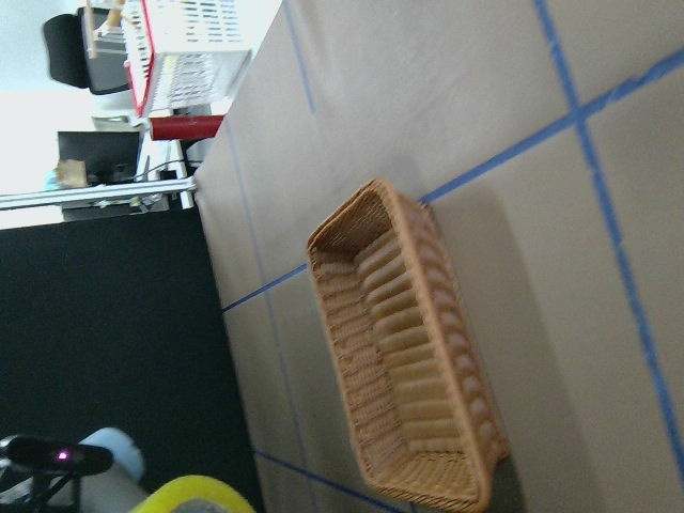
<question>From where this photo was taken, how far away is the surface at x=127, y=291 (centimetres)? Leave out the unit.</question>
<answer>133.0</answer>
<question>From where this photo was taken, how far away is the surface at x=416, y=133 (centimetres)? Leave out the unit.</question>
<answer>55.5</answer>
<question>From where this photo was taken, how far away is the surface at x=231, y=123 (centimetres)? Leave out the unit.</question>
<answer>110.7</answer>
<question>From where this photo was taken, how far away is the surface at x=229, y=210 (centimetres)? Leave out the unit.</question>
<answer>122.2</answer>
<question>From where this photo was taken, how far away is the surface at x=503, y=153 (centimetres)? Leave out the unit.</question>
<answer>45.3</answer>
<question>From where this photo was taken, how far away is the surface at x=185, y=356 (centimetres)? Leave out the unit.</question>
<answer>135.1</answer>
